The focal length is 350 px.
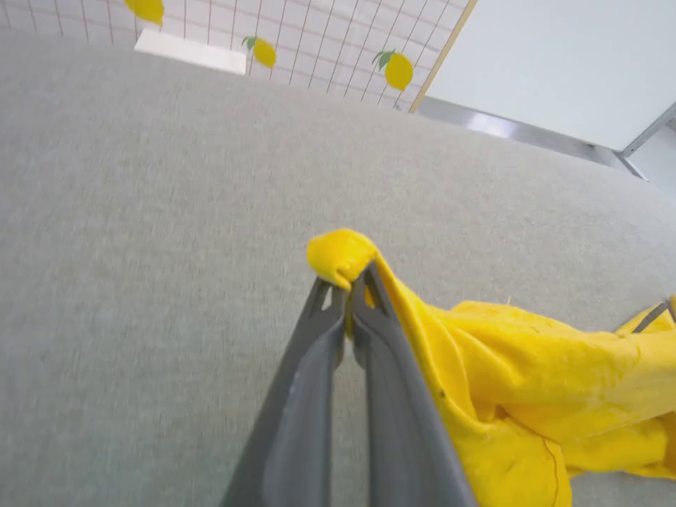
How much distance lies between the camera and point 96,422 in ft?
0.499

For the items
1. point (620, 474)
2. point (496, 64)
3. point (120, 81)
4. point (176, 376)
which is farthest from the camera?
point (496, 64)

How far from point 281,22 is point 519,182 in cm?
64.5

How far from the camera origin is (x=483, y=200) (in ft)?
1.182

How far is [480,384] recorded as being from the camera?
0.540 ft

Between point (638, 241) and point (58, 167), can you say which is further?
point (638, 241)

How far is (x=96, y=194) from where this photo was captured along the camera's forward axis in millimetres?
209

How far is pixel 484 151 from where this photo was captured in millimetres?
441

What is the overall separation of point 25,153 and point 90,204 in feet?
0.207

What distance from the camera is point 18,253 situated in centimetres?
17.7

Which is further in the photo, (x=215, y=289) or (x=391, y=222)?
(x=391, y=222)

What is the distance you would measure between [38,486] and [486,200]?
0.392m

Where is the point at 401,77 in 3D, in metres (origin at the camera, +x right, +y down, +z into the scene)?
(0.172, -0.474, 0.904)

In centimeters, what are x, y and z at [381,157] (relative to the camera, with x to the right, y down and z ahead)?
(4.3, -9.6, 33.9)

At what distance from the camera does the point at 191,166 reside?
247 mm

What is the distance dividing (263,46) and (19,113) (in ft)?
2.224

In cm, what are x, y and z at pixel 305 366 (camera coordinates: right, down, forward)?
(-0.6, 2.2, 6.9)

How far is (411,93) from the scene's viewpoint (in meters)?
0.949

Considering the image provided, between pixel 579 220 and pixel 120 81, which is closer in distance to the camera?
pixel 120 81

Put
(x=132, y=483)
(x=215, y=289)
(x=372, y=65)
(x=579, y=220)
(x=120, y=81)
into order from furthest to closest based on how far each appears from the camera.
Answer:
1. (x=372, y=65)
2. (x=579, y=220)
3. (x=120, y=81)
4. (x=215, y=289)
5. (x=132, y=483)

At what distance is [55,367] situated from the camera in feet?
0.514

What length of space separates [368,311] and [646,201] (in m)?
0.718

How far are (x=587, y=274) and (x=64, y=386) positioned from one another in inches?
16.98
